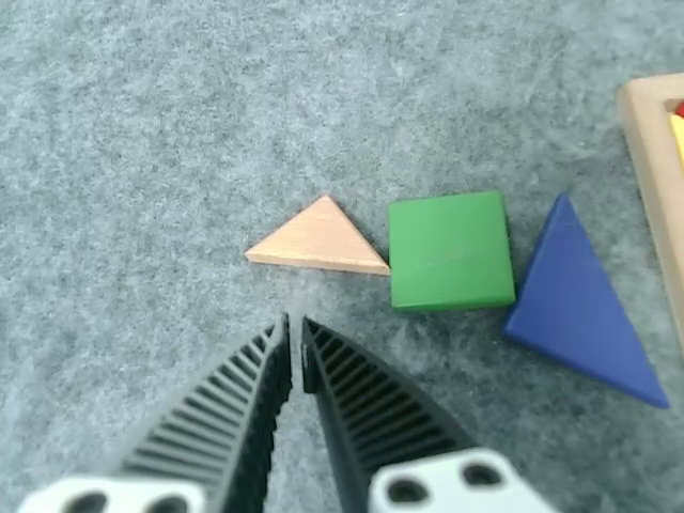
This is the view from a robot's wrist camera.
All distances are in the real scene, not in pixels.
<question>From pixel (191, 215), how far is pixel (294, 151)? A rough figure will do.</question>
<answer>5 centimeters</answer>
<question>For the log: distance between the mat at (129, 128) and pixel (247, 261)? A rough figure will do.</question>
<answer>8 centimeters</answer>
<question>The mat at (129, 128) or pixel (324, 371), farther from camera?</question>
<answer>the mat at (129, 128)</answer>
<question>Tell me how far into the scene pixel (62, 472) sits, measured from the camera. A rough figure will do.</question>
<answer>18 centimeters</answer>
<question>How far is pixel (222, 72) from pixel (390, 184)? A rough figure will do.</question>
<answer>9 centimeters</answer>
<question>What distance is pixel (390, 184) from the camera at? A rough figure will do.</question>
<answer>18 centimeters</answer>
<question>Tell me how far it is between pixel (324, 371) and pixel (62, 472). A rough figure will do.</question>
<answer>13 centimeters</answer>
